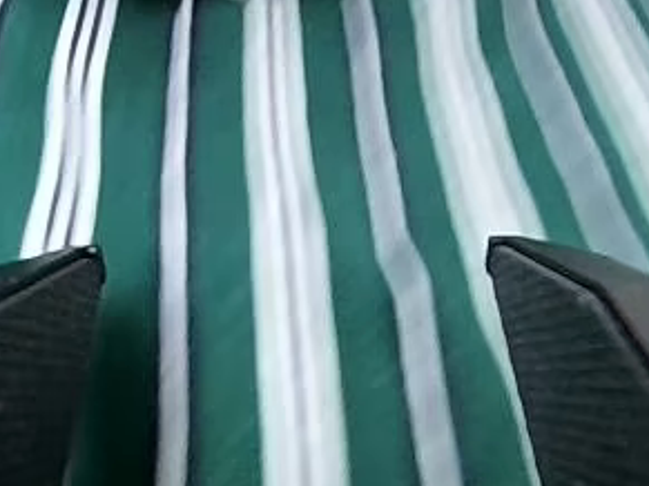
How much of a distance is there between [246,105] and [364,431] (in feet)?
0.21

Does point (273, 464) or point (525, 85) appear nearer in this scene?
point (273, 464)

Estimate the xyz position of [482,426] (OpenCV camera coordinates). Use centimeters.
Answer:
(2.4, 2.7, 10.5)

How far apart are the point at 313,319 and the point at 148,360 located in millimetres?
26

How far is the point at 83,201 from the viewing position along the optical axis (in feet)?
0.39

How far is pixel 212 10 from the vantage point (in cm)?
14.3

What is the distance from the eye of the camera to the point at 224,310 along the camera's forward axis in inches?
4.38

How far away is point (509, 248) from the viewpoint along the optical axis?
0.09 meters

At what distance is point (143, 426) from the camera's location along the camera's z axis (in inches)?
3.95

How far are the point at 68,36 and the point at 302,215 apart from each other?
0.06m

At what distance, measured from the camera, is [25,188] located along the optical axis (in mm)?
117

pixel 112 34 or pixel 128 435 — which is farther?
pixel 112 34

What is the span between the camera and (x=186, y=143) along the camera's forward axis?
0.13 meters

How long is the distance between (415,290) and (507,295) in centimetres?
2.9

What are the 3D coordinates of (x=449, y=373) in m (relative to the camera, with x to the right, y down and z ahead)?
(0.020, 0.020, 0.109)

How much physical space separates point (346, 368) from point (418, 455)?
1.6 cm

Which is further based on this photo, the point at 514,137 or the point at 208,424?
the point at 514,137

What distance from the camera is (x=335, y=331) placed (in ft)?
0.36

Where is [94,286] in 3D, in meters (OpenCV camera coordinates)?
(-0.034, 0.006, 0.100)

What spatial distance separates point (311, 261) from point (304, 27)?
56 millimetres

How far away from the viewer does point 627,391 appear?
64 mm
